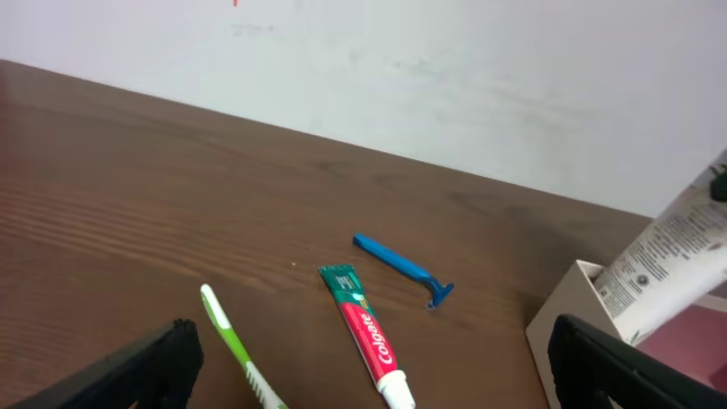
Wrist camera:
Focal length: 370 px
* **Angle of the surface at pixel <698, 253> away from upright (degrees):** 1
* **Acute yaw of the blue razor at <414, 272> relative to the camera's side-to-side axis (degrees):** 31
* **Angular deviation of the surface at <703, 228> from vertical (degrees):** 5
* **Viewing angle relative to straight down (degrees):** 59
